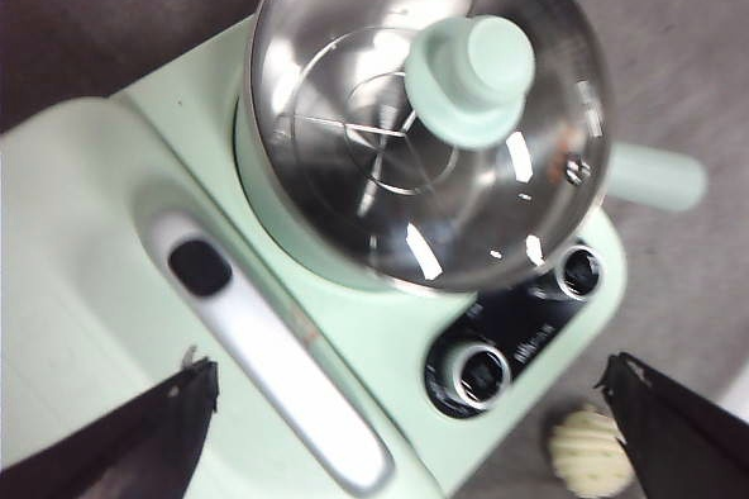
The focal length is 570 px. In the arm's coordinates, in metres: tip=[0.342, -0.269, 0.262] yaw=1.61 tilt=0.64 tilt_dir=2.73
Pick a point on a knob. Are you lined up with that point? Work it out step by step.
Knob: at (476, 375)
Spot straight below the gripper: (332, 368)
Error right in the picture ≈ 0.084 m
Error up in the picture ≈ -0.005 m
Picture right, in the arm's axes = (cos(yaw), sin(yaw)) = (cos(1.61), sin(1.61)) = (-0.039, 0.999)
Picture up, in the arm's axes = (-sin(yaw), cos(yaw)) = (-0.999, -0.039)
Move = error right × picture right + error up × picture up = 0.084 × (-0.039, 0.999) + (-0.005) × (-0.999, -0.039) = (0.002, 0.084) m
New position = tip + move = (0.342, -0.269) + (0.002, 0.084) = (0.344, -0.185) m
Length of the move = √(0.002² + 0.084²) = 0.084 m
Lined up (within 0.02 m)? 0.084 ≥ 0.02, so no
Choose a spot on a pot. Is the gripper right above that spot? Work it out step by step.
Pot: at (423, 114)
Spot straight below the gripper: (332, 368)
Error right in the picture ≈ 0.024 m
Error up in the picture ≈ 0.089 m
Picture right, in the arm's axes = (cos(yaw), sin(yaw)) = (cos(1.61), sin(1.61)) = (-0.039, 0.999)
Picture up, in the arm's axes = (-sin(yaw), cos(yaw)) = (-0.999, -0.039)
Move = error right × picture right + error up × picture up = 0.024 × (-0.039, 0.999) + 0.089 × (-0.999, -0.039) = (-0.090, 0.021) m
New position = tip + move = (0.342, -0.269) + (-0.090, 0.021) = (0.252, -0.248) m
Length of the move = √((-0.090)² + 0.021²) = 0.092 m
Lined up (within 0.02 m)? 0.092 ≥ 0.02, so no
